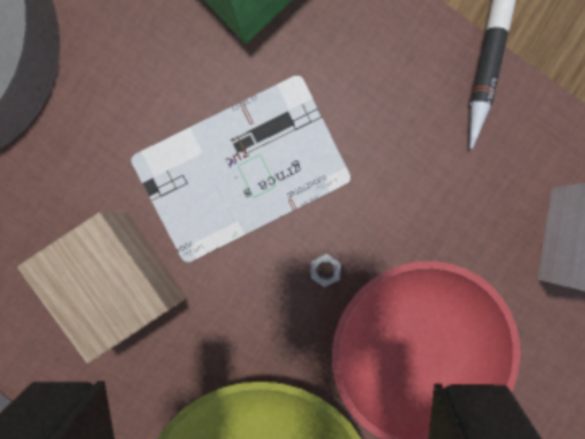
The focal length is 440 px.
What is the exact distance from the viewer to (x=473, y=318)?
0.627ft

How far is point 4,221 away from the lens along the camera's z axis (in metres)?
0.206

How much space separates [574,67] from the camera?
200 mm

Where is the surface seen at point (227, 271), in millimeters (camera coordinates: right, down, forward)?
(-29, 25, 203)

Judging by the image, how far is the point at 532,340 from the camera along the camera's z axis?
19.8 cm

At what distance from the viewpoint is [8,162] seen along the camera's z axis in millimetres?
206

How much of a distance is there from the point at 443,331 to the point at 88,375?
165mm

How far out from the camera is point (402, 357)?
0.643 ft

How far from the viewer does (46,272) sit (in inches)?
6.96

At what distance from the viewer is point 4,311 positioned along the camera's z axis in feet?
0.675

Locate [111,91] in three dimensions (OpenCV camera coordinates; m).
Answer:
(-0.080, -0.057, 0.205)

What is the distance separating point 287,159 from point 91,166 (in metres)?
0.088
